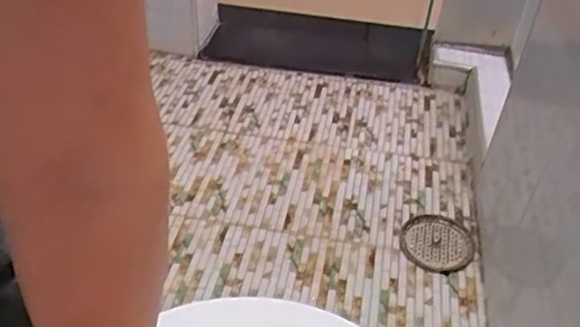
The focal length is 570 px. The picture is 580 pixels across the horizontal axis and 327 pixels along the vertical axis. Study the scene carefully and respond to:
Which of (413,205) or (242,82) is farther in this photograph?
(242,82)

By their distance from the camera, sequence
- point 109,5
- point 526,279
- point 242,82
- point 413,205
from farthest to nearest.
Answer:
point 242,82
point 413,205
point 526,279
point 109,5

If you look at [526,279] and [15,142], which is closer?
[15,142]

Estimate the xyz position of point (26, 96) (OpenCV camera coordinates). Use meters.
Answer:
(-0.100, -0.026, 0.216)

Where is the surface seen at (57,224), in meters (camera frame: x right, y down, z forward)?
(-0.104, 0.027, 0.254)

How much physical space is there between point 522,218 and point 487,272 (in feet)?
0.41

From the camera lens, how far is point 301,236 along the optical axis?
114.1 centimetres

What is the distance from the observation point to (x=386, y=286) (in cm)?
106.2

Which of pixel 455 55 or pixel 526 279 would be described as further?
pixel 455 55

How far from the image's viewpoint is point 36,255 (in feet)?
0.87

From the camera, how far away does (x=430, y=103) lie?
5.118 ft

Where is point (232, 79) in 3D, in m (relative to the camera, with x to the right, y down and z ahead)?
(-0.165, -0.240, 1.609)

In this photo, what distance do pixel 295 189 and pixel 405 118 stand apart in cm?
44.7

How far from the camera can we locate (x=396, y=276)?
42.09 inches

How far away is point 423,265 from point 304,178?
13.05 inches

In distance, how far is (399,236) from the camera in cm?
114.1

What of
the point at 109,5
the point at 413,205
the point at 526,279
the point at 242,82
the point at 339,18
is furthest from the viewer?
the point at 339,18

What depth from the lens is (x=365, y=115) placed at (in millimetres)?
1496

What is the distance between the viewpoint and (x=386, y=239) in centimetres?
113.1

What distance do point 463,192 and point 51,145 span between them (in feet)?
3.72

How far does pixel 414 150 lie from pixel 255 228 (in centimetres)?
46.9

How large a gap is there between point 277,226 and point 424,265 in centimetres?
30.0

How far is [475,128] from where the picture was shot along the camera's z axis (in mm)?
1442
